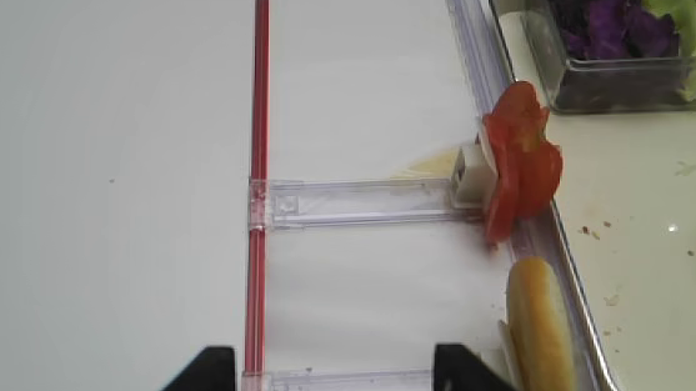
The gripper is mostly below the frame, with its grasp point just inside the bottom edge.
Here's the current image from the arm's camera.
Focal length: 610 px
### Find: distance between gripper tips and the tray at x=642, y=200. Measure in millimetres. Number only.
355

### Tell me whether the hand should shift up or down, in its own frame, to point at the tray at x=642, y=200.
down

